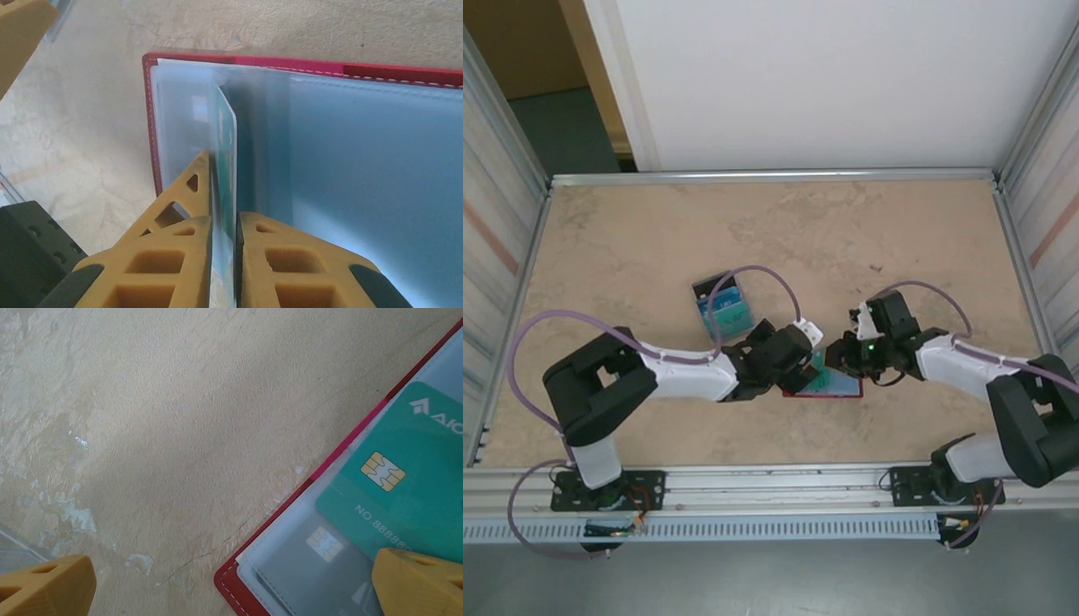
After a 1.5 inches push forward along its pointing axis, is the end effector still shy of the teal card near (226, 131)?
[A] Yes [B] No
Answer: B
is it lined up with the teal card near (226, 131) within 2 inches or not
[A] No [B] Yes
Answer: B
